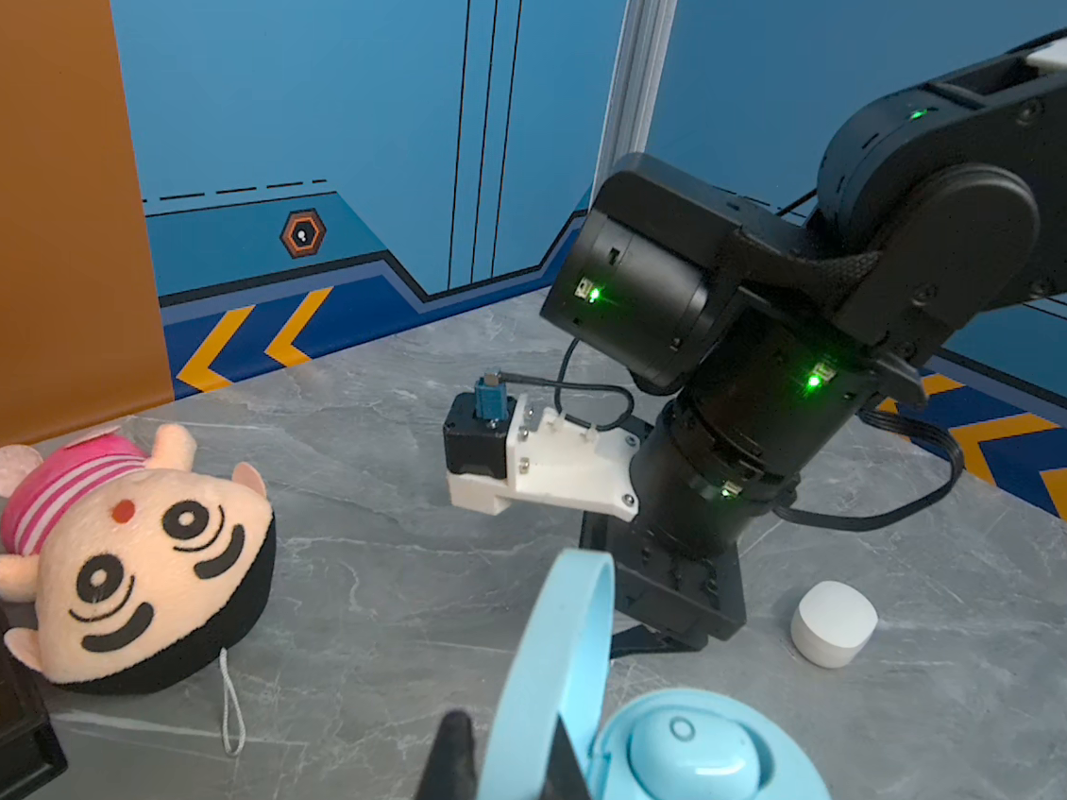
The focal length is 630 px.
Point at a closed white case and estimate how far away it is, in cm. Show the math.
Position in the image: (834, 622)
Edge pixels: (803, 657), (858, 591)
Apparent size = sqrt((858 - 803)**2 + (657 - 591)**2) = 86 px
True size ~ 5.8 cm
Depth = focal length * true size / apparent size = 630 * 5.8 / 86 = 42.5 cm
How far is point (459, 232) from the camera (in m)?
0.741
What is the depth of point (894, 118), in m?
0.211
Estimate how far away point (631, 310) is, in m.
0.235
